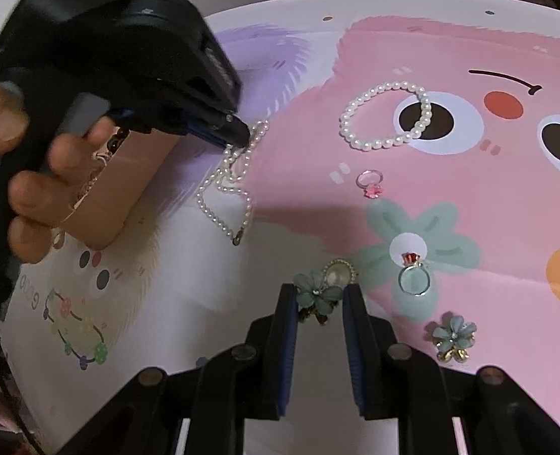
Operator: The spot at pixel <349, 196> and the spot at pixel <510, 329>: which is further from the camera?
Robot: the spot at pixel <349, 196>
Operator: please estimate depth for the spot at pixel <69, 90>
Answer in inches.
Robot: 3.7 in
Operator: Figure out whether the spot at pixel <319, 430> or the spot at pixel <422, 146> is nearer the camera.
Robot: the spot at pixel <319, 430>
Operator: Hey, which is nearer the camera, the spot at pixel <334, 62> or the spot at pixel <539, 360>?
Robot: the spot at pixel <539, 360>
